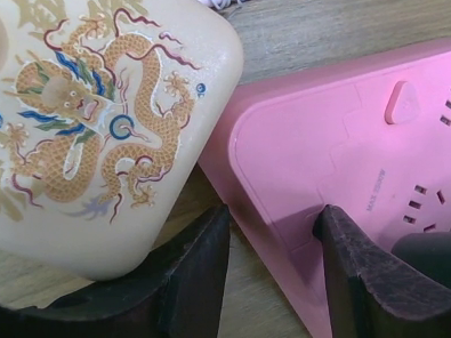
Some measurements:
### How much does the wrist need to advance for the fingertips to be even with the pink power strip?
24 millimeters.

### gripper to the pink power strip: go left or go right?
Right!

